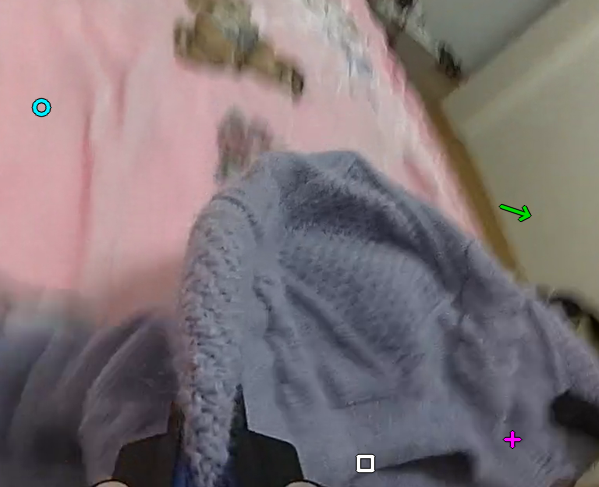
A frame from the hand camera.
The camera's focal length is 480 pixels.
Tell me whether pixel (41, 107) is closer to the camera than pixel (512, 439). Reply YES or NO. NO
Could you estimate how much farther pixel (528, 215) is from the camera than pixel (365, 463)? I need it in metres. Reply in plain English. Roughly 2.099 metres.
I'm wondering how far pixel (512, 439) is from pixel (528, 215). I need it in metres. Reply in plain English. Around 2.341 metres.
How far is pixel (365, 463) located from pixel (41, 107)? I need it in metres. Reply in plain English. Around 0.300 metres, point to point.
